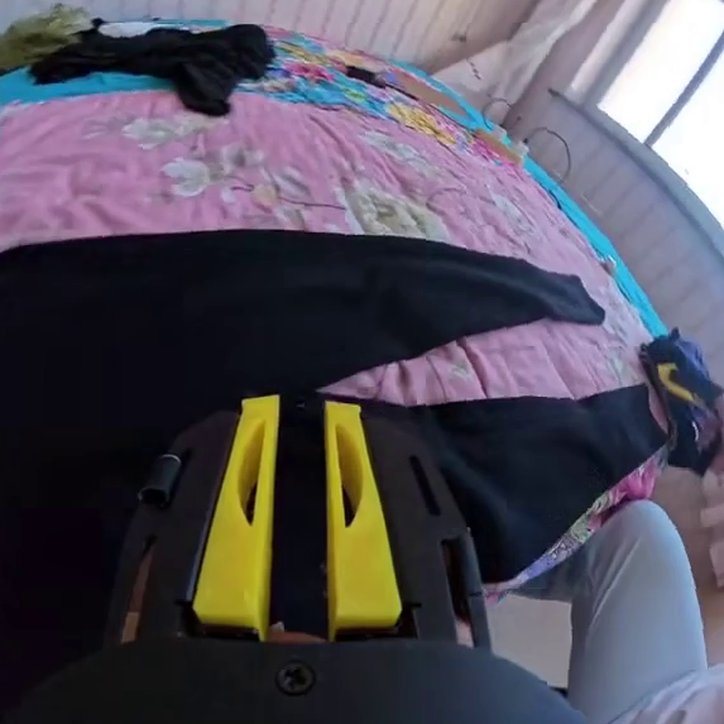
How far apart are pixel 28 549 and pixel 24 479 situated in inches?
1.58

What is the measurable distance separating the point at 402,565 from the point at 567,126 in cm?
202.3

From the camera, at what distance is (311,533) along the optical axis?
19.6 cm

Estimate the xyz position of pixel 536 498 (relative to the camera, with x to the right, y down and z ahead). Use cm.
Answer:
(16.1, 11.8, 28.9)

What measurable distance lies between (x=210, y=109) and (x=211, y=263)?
1.153 ft

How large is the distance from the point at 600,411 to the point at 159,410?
0.485m

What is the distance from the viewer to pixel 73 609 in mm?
117

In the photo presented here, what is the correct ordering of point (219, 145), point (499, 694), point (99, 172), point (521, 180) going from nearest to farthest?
point (499, 694), point (99, 172), point (219, 145), point (521, 180)

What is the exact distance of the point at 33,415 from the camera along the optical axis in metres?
0.150

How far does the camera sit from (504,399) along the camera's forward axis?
34.1cm

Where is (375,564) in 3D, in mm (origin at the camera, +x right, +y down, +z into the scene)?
(4, 42, 68)

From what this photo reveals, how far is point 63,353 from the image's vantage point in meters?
0.178

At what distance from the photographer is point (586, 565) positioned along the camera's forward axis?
38.2cm

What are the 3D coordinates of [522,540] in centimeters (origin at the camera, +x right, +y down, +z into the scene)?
(13.8, 14.2, 25.8)

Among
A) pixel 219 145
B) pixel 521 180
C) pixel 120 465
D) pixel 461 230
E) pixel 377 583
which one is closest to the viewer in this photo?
pixel 377 583

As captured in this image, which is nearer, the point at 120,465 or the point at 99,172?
the point at 120,465

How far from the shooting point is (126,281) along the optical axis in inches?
9.02

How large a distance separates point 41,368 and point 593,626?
1.936 ft

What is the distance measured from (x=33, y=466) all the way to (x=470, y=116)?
150.5cm

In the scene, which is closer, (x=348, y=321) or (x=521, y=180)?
(x=348, y=321)

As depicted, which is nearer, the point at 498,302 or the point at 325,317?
the point at 325,317

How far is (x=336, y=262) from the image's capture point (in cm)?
33.7

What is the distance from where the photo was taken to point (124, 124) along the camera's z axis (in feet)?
1.158
